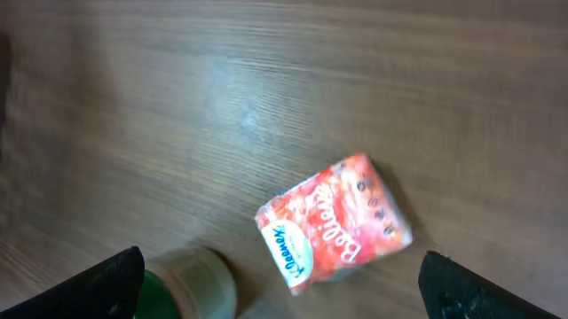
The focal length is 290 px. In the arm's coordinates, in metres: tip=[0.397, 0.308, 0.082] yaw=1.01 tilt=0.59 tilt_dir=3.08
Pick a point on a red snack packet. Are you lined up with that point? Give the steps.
Red snack packet: at (334, 221)
Spot straight below the gripper: (316, 233)
Gap right in the picture ≈ 0.009 m
Gap up in the picture ≈ 0.007 m
Picture right, in the arm's axes = (cos(yaw), sin(yaw)) = (cos(1.01), sin(1.01)) = (0.532, 0.847)
Picture up, in the arm's axes = (-sin(yaw), cos(yaw)) = (-0.847, 0.532)
Move = gap right · picture right + gap up · picture up = 0.009 · (0.532, 0.847) + 0.007 · (-0.847, 0.532) = (-0.001, 0.011) m
Target = tip + move = (0.397, 0.308) + (-0.001, 0.011) = (0.396, 0.319) m
Length of the move = √((-0.001)² + 0.011²) = 0.011 m
Lined up (within 0.02 m)? 0.011 < 0.02, so yes
